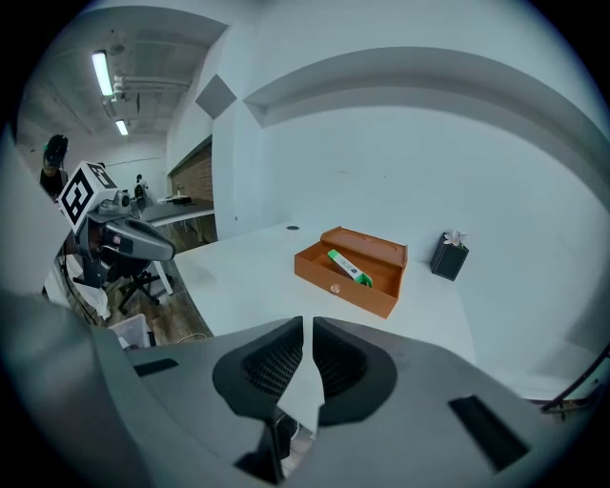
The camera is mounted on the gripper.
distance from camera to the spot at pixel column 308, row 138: 50.4 centimeters.
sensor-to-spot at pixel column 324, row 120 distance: 44.0 centimeters.
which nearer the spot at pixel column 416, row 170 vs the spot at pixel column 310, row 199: The spot at pixel column 416, row 170.
